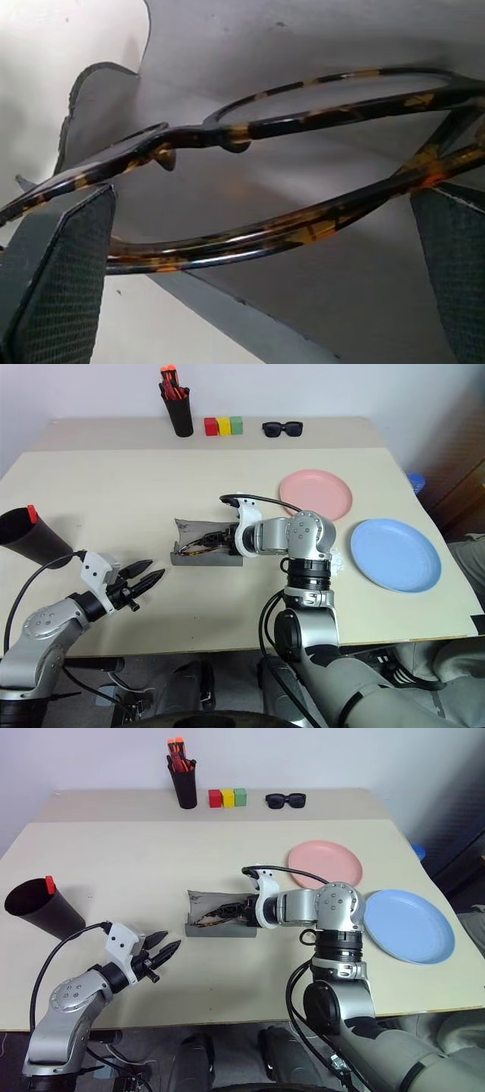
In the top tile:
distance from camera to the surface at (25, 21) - 21.5 centimeters
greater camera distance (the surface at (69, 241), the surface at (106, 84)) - the surface at (106, 84)
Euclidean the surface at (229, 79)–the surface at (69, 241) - 7.8 centimeters
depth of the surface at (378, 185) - 9.0 centimeters
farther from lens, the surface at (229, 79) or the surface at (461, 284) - the surface at (229, 79)
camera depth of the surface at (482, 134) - 9.1 centimeters
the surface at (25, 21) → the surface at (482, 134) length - 20.4 centimeters
